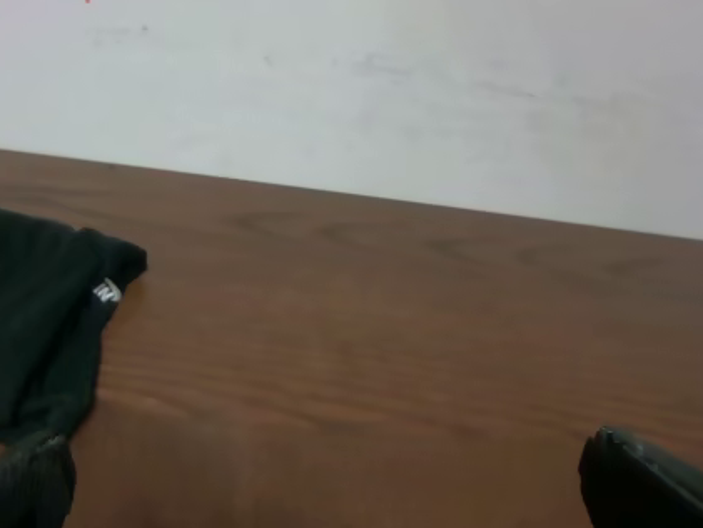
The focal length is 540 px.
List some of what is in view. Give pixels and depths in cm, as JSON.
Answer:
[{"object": "tiny white tag", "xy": [104, 291], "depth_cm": 36.8}]

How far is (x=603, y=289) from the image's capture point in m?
0.536

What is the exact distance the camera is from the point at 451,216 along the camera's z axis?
62.4 cm

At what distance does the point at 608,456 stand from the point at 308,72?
0.525m

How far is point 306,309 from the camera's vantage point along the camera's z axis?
1.367 ft

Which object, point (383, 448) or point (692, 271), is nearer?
point (383, 448)

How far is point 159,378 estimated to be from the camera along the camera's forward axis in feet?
1.076

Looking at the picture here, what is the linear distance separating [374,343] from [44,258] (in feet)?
0.782

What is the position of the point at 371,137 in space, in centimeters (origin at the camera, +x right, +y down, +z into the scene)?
(2.1, -13.8, 59.5)

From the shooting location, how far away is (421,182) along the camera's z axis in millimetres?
628

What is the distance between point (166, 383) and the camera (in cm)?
32.5

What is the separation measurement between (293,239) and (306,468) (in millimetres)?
254

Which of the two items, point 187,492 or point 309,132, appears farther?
point 309,132

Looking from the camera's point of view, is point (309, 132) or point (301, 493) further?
point (309, 132)

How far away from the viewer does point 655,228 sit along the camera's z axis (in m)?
0.685

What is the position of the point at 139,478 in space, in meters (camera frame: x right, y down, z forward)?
(-0.107, 0.108, 0.268)

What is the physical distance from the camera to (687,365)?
17.64 inches

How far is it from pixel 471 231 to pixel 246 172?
0.844 feet
